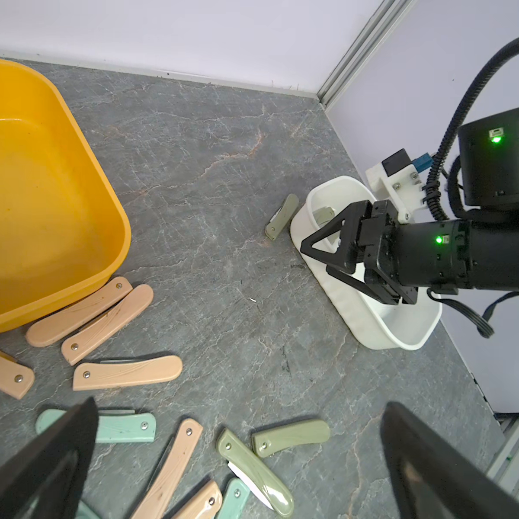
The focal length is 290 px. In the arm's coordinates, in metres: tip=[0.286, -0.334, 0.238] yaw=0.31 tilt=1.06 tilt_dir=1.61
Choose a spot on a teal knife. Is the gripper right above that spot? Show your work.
Teal knife: pixel (126, 426)
Going straight down, the gripper lands at: (129, 433)
Error right in the picture ≈ -0.003 m
Error up in the picture ≈ 0.005 m
Picture right, in the arm's axes = (cos(yaw), sin(yaw)) = (cos(0.31), sin(0.31)) = (0.952, 0.305)
Picture up, in the arm's axes = (-sin(yaw), cos(yaw)) = (-0.305, 0.952)
Move = error right * picture right + error up * picture up = -0.003 * (0.952, 0.305) + 0.005 * (-0.305, 0.952) = (-0.004, 0.004) m
New position = tip + move = (0.286, -0.334) + (-0.004, 0.004) = (0.282, -0.330) m
Length of the move = sqrt((-0.004)^2 + 0.004^2) = 0.006 m
Lined up (within 0.02 m)? 0.006 < 0.02, so yes
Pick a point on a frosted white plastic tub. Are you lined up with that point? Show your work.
Frosted white plastic tub: pixel (380, 323)
Going straight down, the gripper lands at: (129, 433)
Error right in the picture ≈ 0.278 m
Error up in the picture ≈ 0.111 m
Picture right, in the arm's axes = (cos(yaw), sin(yaw)) = (cos(0.31), sin(0.31)) = (0.952, 0.305)
Picture up, in the arm's axes = (-sin(yaw), cos(yaw)) = (-0.305, 0.952)
Move = error right * picture right + error up * picture up = 0.278 * (0.952, 0.305) + 0.111 * (-0.305, 0.952) = (0.231, 0.190) m
New position = tip + move = (0.286, -0.334) + (0.231, 0.190) = (0.517, -0.144) m
Length of the move = sqrt(0.231^2 + 0.190^2) = 0.299 m
Lined up (within 0.02 m)? 0.299 >= 0.02, so no
